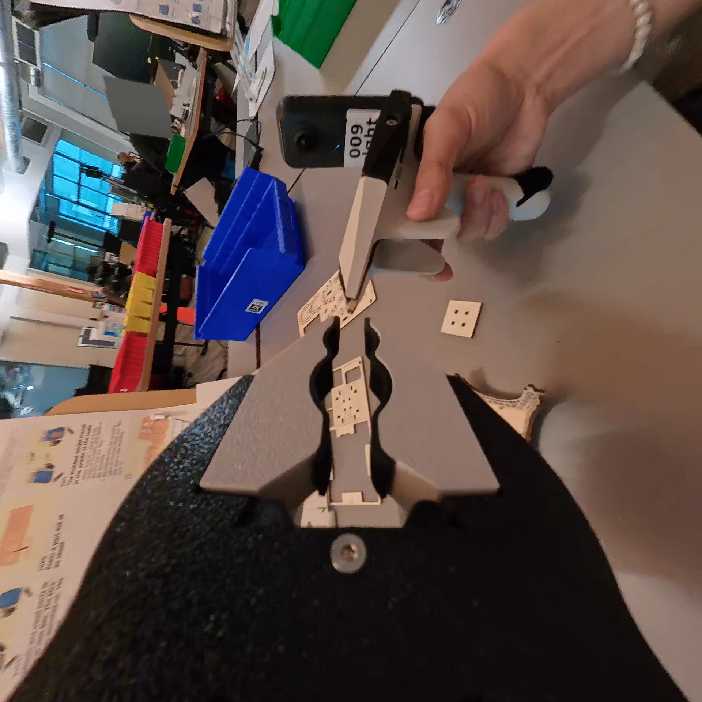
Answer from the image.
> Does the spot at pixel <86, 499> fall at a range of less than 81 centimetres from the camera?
Yes.
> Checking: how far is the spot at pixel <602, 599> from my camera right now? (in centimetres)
4.8 centimetres.
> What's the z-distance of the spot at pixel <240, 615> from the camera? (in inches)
1.7 inches.
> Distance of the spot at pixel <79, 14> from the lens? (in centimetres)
72.1 centimetres.
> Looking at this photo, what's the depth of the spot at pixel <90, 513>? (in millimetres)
368 millimetres.
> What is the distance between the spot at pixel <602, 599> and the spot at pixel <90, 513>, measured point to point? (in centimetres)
51.3 centimetres.
